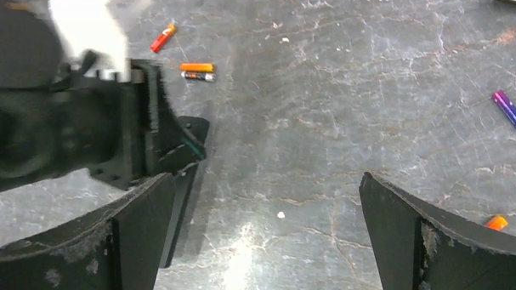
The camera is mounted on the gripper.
Query: Estimate the left/right move needed to align the gripper with the orange battery at 497,220. Round it.
Result: right 20 centimetres
Query: Teleop check — nudging the hand 2 centimetres forward, would it still be short of the orange battery at 497,220? Write 1 for yes and 0 for no.
Result: 1
